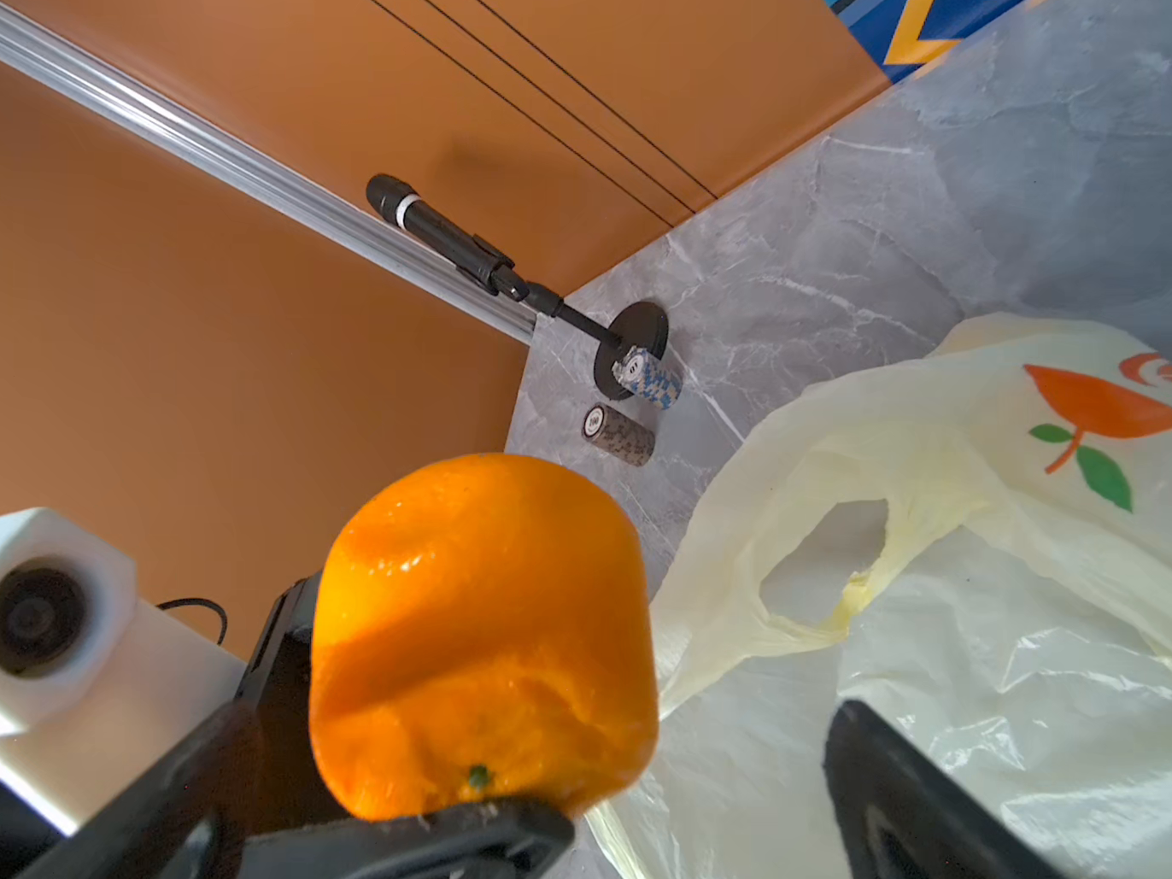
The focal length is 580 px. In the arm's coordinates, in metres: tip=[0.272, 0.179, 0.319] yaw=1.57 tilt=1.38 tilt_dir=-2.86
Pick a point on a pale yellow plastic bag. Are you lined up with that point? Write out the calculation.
Pale yellow plastic bag: pixel (1026, 615)
Where the gripper would land if it went straight down: (571, 738)
Error right in the image ~ 0.000 m
Error up in the image ~ 0.096 m
Image right, in the arm's axes = (cos(yaw), sin(yaw)) = (cos(1.57), sin(1.57)) = (0.001, 1.000)
Image up, in the arm's axes = (-sin(yaw), cos(yaw)) = (-1.000, 0.001)
Move = error right * image right + error up * image up = 0.000 * (0.001, 1.000) + 0.096 * (-1.000, 0.001) = (-0.096, 0.000) m
Goal = tip + move = (0.272, 0.179) + (-0.096, 0.000) = (0.176, 0.179) m
Distance to move = sqrt((-0.096)**2 + 0.000**2) = 0.096 m
Lined up (within 0.02 m)? 0.096 >= 0.02, so no
